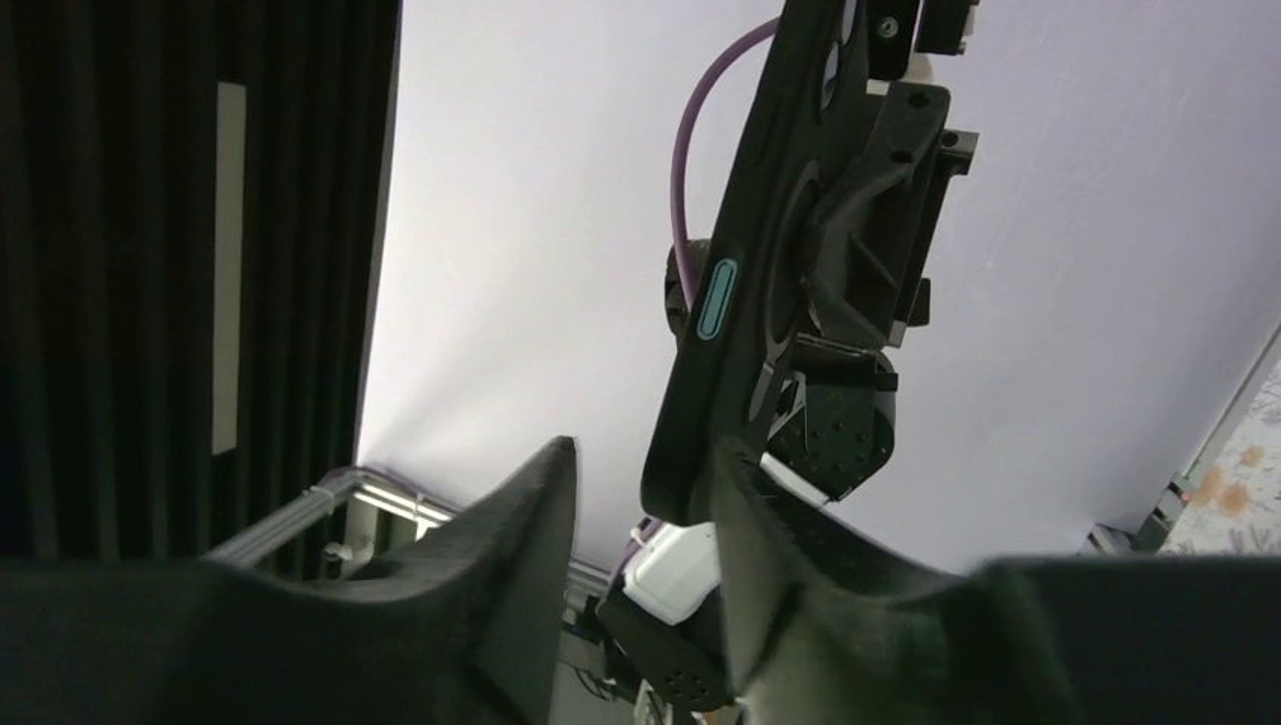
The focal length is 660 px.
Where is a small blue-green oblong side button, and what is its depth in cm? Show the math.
Position in the image: (727, 268)
Endpoints: (706, 338), (728, 258)
Apparent size = √((728 − 706)² + (338 − 258)²) = 83 px
Physical size ≈ 1.9 cm
Distance from the camera = focal length × physical size / apparent size = 660 × 1.9 / 83 = 15.1 cm
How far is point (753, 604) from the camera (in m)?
0.088
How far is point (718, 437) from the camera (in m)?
0.138
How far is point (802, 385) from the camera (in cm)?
36.0
